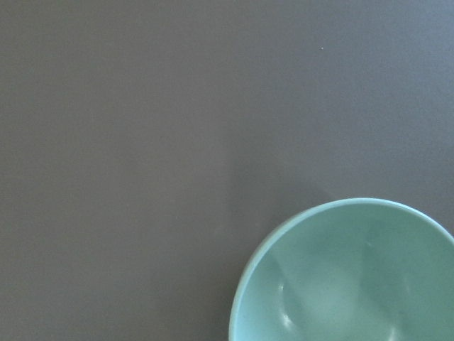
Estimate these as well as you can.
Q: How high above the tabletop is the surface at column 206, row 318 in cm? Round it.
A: 0 cm.
